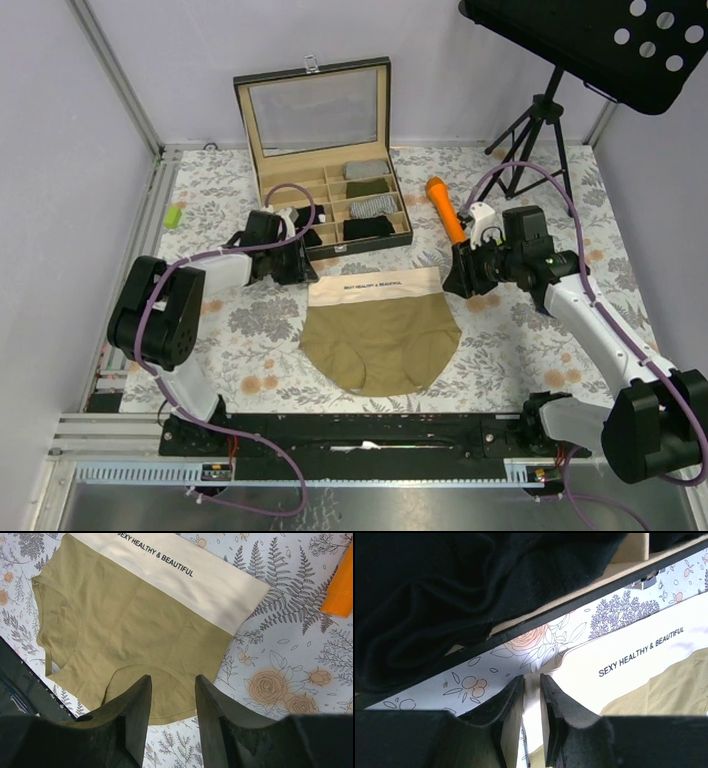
1. fingertips to the orange stick @ 351,577, forward component along the gripper's pointing direction only, in m?
0.101 meters
2. How far is the orange stick @ 351,577 laterally from where the fingertips are, in m?
right by 0.169 meters
